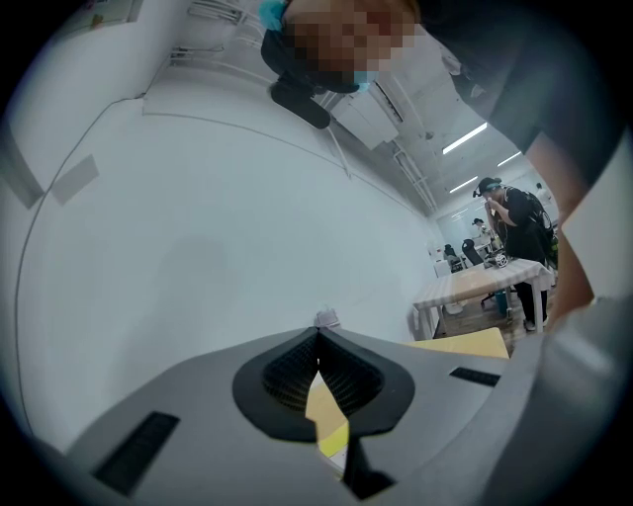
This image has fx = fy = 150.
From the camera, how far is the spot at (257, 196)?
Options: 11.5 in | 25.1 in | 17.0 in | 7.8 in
25.1 in

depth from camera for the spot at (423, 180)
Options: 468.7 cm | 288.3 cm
288.3 cm

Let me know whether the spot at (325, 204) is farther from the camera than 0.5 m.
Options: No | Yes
Yes

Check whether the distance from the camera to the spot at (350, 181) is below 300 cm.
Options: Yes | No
Yes

